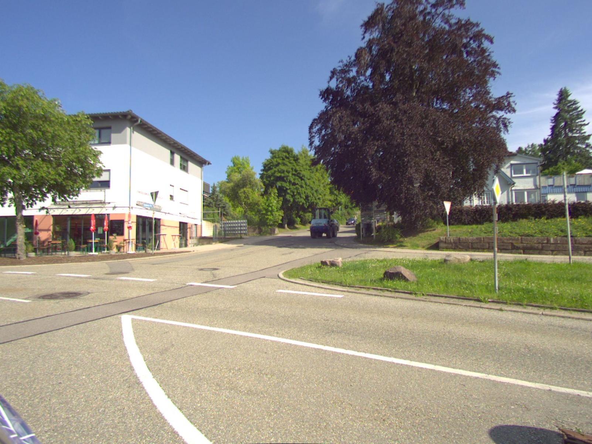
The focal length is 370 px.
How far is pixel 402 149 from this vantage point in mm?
19945

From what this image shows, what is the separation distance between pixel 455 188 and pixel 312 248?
32.0 ft

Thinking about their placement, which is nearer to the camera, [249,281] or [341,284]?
[341,284]

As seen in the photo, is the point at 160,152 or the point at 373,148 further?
the point at 160,152

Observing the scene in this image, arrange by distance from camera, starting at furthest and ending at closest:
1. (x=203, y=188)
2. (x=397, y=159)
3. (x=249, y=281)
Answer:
(x=203, y=188) → (x=397, y=159) → (x=249, y=281)

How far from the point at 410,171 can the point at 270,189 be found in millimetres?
28847

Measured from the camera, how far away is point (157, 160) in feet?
93.0

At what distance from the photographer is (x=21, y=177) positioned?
649 inches

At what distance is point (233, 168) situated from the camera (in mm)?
72590

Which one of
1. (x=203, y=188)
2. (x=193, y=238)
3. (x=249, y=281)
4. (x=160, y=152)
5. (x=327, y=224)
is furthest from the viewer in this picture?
(x=203, y=188)

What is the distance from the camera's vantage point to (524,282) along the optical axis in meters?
9.09

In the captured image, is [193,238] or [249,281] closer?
[249,281]

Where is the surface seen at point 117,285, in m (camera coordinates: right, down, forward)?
(-5.28, 1.82, 10.87)

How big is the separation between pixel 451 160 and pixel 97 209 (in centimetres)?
2265

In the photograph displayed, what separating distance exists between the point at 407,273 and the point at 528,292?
2.75 m

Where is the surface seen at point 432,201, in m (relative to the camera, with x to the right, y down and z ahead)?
(7.84, -1.14, 21.31)

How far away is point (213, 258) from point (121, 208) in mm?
8684

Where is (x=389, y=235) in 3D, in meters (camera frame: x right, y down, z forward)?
(6.04, 0.87, 23.86)

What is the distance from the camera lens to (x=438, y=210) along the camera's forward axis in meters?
22.1

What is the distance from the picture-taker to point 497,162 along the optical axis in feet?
78.1

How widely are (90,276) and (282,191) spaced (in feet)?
116

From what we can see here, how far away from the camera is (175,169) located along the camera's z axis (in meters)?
31.4

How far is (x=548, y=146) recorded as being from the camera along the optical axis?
68.9 metres
